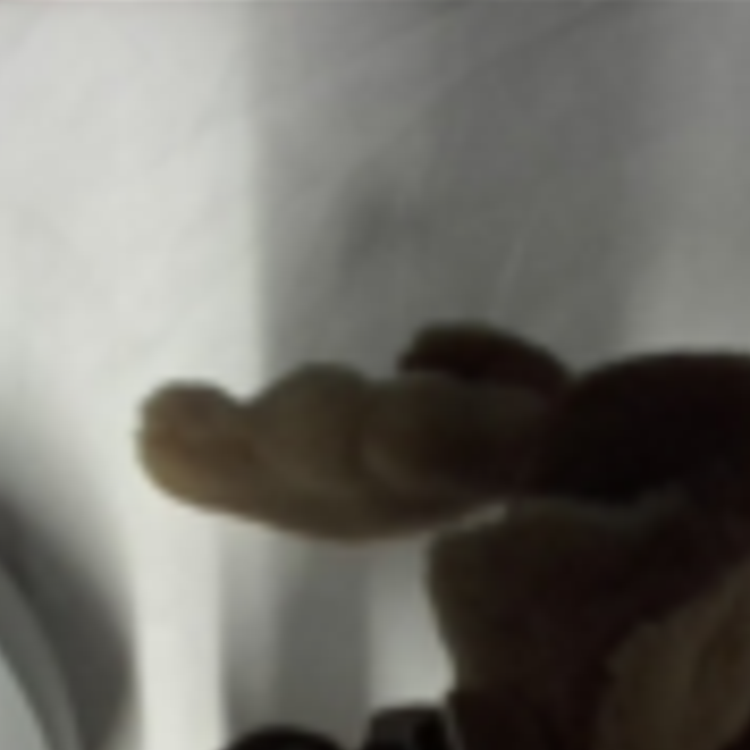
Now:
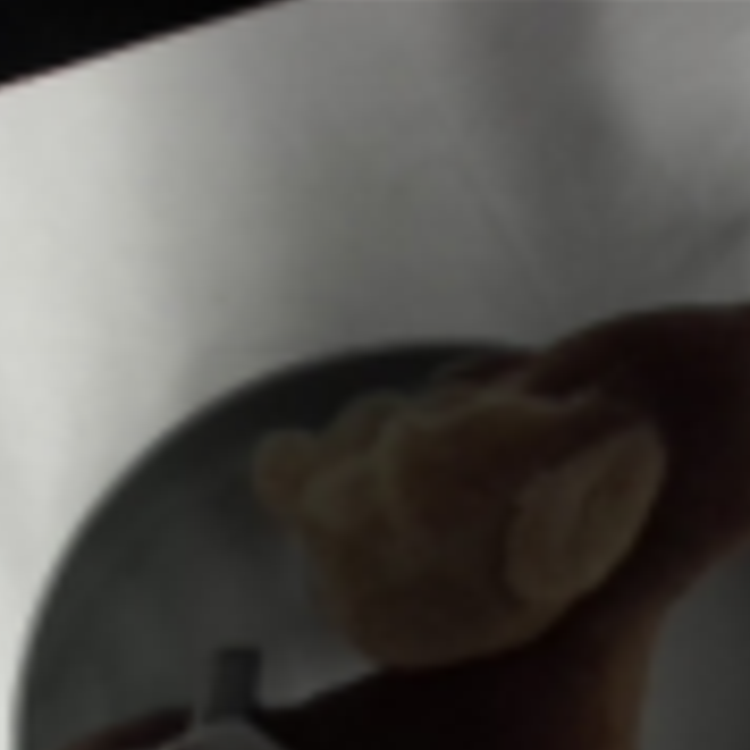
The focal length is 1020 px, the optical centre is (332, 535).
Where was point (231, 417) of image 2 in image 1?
out of view
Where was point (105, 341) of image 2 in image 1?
out of view
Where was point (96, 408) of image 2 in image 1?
out of view
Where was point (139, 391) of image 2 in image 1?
out of view
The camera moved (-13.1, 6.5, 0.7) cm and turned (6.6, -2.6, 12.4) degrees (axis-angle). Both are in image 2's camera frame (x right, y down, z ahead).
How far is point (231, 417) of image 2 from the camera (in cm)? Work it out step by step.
In image 1: out of view, so can't triangulate
Depth by eye ≈ 20.1 cm
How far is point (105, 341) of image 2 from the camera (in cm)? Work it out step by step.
In image 1: out of view, so can't triangulate
Depth by eye ≈ 25.5 cm
